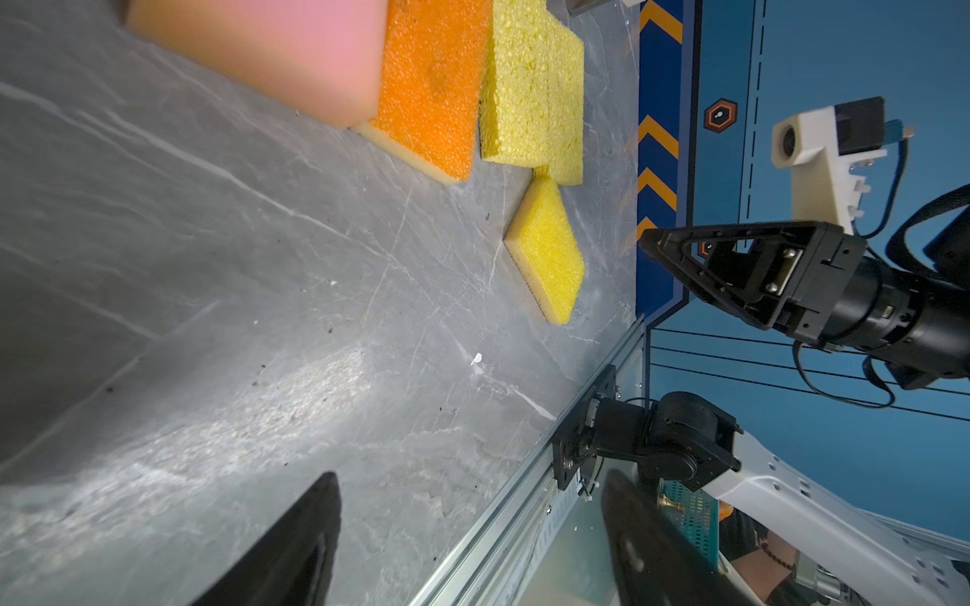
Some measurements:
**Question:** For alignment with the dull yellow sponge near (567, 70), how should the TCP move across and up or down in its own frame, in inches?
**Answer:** 3.6in right, then 4.8in up

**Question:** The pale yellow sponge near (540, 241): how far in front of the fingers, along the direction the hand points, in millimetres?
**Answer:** 214mm

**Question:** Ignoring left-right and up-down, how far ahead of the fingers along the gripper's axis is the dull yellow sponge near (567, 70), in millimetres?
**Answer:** 297mm

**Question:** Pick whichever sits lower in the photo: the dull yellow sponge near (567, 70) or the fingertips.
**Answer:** the fingertips

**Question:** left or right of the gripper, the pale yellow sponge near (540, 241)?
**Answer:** right

